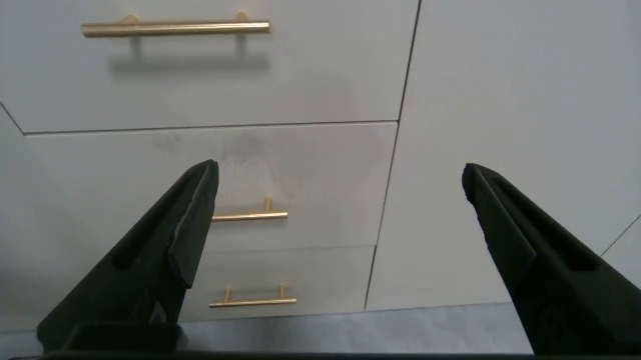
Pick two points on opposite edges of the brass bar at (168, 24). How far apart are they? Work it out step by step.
Actual span ≈ 14.3 cm
Edges: (81, 27), (269, 22)
Span in the image = √((269 − 81)² + (27 − 22)²) = 188 px
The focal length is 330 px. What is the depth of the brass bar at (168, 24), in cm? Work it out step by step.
Depth = focal length × actual span ÷ span in the image = 330 × 14.3 ÷ 188 = 25.1 cm
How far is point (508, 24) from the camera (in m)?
0.29
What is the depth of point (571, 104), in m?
0.36
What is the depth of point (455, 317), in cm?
67.8
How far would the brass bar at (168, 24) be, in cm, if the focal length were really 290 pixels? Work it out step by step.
Depth = focal length × actual span ÷ span in the image = 290 × 14.3 ÷ 188 = 22.1 cm
